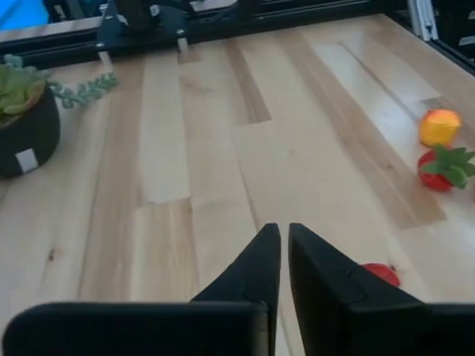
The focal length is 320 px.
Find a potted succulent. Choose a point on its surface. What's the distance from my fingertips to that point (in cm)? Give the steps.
Where the fingertips would meet: pixel (288, 237), depth: about 11.0 cm
Potted succulent: pixel (0, 122), depth: about 24.8 cm
Ahead = object depth - fingertip depth = 24.8 - 11.0 = 13.8 cm
Right of the fingertips: about -21.2 cm
Down from the fingertips: about -6.5 cm
Total distance = sqrt(ahead^2 + right^2 + down^2) = sqrt(13.8^2 + (-21.2)^2 + (-6.5)^2) = 26.1 cm
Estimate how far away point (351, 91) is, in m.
0.345
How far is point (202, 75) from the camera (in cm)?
39.2
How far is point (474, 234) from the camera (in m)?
0.212
